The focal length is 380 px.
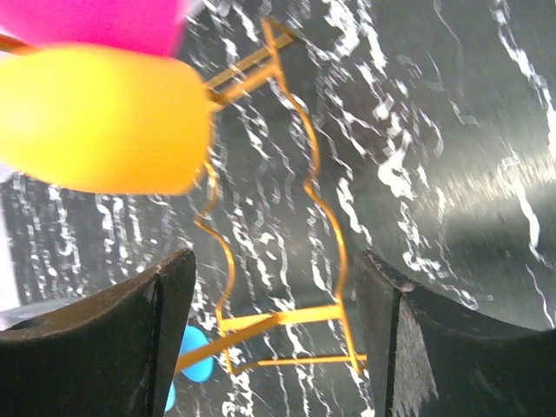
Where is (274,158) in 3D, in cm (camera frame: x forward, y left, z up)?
(42.0, 0.4, 5.5)

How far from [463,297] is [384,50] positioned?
0.754ft

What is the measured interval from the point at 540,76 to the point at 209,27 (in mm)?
366

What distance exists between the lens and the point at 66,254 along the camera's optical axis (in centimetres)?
70.3

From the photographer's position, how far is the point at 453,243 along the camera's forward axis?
31.2 centimetres

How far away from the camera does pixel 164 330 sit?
0.113 m

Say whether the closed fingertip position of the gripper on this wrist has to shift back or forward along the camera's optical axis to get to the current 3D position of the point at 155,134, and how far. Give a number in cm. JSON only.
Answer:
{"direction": "forward", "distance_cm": 4.4}

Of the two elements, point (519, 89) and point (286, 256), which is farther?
point (286, 256)

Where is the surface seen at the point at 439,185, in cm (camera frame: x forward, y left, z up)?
(31.8, -13.9, 2.0)

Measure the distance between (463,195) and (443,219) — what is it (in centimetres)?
2.6

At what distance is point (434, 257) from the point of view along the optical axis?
0.322 meters

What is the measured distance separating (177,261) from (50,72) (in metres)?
0.112

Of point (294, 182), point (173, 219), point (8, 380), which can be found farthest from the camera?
point (173, 219)

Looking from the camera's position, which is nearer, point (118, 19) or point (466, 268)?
point (118, 19)

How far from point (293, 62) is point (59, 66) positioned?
26.9cm

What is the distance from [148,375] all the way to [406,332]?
0.068 meters

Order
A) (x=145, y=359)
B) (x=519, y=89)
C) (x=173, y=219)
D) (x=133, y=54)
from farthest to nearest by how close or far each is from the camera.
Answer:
(x=173, y=219), (x=519, y=89), (x=133, y=54), (x=145, y=359)

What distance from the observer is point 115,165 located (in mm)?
188

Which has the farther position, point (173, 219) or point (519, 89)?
point (173, 219)

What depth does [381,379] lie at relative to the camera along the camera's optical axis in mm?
106

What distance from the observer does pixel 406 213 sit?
33.5 centimetres

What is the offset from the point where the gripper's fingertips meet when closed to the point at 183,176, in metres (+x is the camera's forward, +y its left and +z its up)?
(0.062, 0.050, 0.037)

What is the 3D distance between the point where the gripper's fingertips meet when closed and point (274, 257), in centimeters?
27.7

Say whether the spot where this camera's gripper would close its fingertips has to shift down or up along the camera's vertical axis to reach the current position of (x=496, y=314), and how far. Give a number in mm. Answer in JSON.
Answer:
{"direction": "down", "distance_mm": 66}

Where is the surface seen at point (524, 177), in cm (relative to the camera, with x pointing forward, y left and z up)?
(28.1, -19.0, 2.4)

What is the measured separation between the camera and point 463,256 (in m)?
0.308

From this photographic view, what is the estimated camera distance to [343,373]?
0.377 meters
